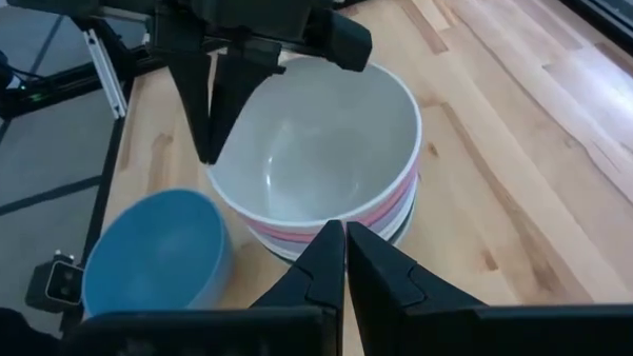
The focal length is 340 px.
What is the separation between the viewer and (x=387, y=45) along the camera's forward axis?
539mm

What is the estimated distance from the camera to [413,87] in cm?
47.4

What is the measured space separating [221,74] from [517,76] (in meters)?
0.406

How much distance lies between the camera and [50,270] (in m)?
0.372

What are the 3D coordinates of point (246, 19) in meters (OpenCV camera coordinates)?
(-0.034, -0.077, 0.166)

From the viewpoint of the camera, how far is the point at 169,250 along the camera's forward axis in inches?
15.54

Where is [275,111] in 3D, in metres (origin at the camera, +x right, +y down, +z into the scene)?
(-0.035, -0.057, 0.293)

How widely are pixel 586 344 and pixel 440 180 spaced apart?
366 mm

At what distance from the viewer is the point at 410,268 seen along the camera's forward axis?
0.074m

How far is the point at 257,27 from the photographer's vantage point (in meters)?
0.171

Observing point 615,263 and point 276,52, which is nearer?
point 276,52

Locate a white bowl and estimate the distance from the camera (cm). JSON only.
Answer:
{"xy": [321, 146], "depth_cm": 30.9}

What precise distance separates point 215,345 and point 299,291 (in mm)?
29

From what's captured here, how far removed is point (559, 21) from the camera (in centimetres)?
48.1

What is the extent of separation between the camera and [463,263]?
328 mm

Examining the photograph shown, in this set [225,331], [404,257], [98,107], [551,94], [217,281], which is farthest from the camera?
[98,107]

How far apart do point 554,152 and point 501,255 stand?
0.462ft

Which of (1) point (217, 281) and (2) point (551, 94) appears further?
(2) point (551, 94)
